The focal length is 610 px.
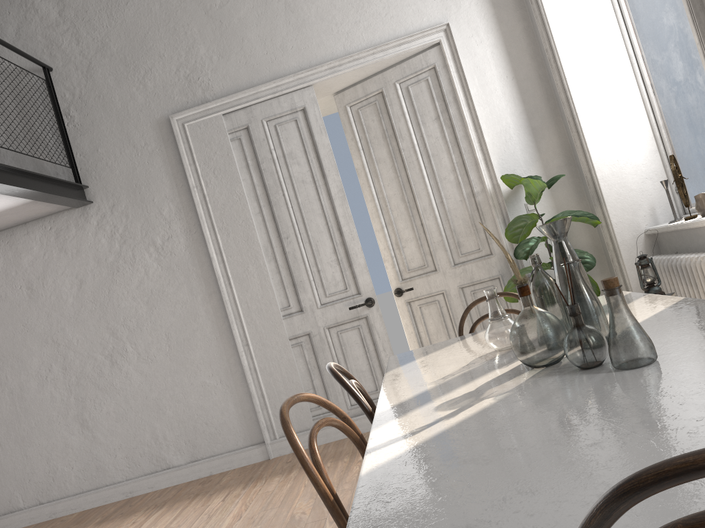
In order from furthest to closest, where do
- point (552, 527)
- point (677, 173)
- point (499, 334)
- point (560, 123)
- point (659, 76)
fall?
point (560, 123) > point (659, 76) > point (677, 173) > point (499, 334) > point (552, 527)

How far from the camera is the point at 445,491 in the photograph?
1.00 meters

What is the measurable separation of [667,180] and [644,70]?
2.64 ft

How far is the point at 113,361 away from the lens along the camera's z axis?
5.11m

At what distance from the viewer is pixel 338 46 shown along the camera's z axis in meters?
4.93

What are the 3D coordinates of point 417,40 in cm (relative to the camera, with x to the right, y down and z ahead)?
(52, -182, 486)

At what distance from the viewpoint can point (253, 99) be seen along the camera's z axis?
499 centimetres

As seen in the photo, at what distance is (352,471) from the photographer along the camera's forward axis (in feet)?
13.0

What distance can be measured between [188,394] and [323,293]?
4.59 feet

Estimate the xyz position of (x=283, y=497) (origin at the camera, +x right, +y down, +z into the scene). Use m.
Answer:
(-0.43, 1.44, 3.85)

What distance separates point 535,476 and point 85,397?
4938mm

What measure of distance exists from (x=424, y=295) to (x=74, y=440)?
3.19m

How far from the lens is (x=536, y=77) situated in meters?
4.78

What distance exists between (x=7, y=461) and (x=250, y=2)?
4.37 metres

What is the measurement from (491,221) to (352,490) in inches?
93.2

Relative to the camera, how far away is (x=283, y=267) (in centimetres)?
501

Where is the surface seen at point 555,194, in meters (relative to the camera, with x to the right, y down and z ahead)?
(1.59, -0.59, 4.77)

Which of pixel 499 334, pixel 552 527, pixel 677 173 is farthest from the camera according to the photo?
pixel 677 173

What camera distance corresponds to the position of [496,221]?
4.80 m

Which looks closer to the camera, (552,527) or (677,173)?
(552,527)

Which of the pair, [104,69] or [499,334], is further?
[104,69]

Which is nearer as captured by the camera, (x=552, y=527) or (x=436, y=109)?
(x=552, y=527)

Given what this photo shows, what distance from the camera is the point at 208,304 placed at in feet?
16.5
